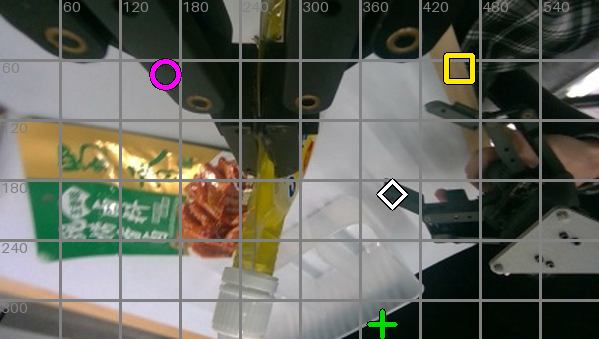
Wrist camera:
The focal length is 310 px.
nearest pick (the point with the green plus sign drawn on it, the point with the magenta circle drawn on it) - The point with the magenta circle drawn on it
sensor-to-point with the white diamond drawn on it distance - 26.9 cm
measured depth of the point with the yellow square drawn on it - 30.0 cm
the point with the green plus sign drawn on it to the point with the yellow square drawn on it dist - 123.4 cm
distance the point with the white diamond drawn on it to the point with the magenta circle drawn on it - 23.7 cm
